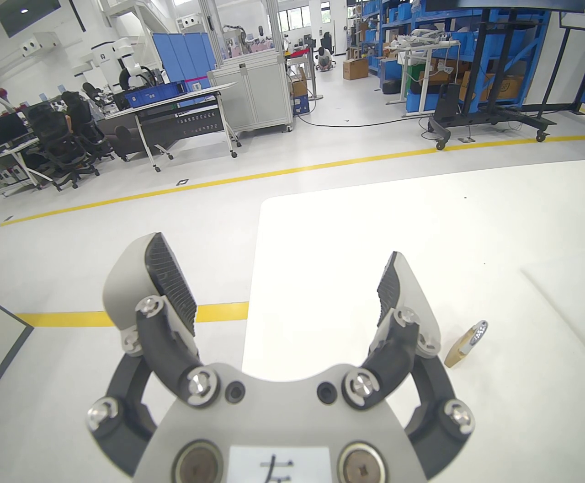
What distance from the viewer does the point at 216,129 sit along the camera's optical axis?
2.666m

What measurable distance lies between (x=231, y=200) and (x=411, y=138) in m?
1.939

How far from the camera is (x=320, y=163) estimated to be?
2155mm

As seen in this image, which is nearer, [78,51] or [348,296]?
[348,296]

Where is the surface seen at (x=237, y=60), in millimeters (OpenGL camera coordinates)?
(-572, 2205, -2569)

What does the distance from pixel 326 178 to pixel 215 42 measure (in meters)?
2.217

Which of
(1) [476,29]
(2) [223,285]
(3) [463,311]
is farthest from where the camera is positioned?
(1) [476,29]

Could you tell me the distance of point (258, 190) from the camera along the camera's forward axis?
1999 millimetres

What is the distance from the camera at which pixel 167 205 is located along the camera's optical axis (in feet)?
6.886

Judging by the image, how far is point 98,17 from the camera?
153.46 inches

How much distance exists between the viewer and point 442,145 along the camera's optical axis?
1.878 metres

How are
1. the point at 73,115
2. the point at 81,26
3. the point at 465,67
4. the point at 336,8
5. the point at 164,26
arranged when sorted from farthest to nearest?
the point at 336,8 > the point at 164,26 > the point at 81,26 > the point at 73,115 > the point at 465,67

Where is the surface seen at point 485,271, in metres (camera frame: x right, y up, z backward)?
(0.288, -0.044, -0.298)

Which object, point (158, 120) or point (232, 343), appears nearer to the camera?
point (232, 343)

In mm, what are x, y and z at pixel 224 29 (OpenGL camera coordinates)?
(-743, 2632, -2562)

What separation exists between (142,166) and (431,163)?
137.19 inches

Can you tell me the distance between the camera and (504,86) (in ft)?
6.734

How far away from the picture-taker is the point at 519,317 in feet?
0.812

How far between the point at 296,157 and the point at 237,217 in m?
1.054

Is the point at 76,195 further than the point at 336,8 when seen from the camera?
No

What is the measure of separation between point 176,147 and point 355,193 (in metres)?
3.686

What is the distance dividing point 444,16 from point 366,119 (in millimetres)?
1315

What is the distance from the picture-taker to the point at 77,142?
3.028m
